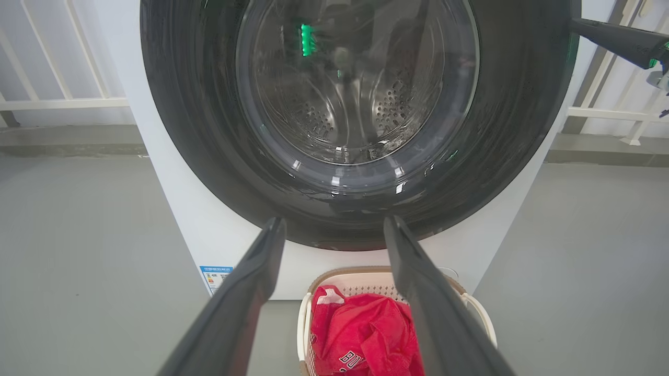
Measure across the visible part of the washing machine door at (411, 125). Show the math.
Real span: about 46.0 cm
Edge pixels: (164, 125), (551, 125)
Apparent span = 551 - 164 = 387 px
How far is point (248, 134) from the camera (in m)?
0.34
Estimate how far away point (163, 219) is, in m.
0.81
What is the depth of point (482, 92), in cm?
29.9
